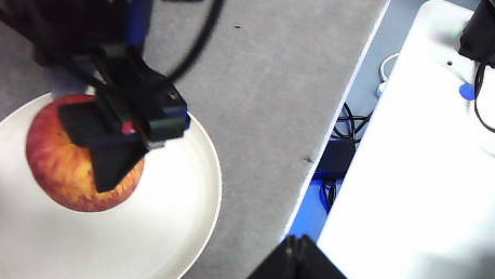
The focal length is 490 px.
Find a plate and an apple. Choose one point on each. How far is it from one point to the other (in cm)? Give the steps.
Plate: pixel (56, 264), depth ≈ 38.2 cm
Apple: pixel (58, 162), depth ≈ 31.0 cm
Difference across the image ≈ 8.8 cm
Depth difference = 38.2 - 31.0 = 7.2 cm
Total distance = √(difference across the image² + depth difference²) = √(8.8² + 7.2²) = 11.4 cm
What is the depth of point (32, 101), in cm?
43.9
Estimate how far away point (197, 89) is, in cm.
46.7
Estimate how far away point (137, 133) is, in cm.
29.5
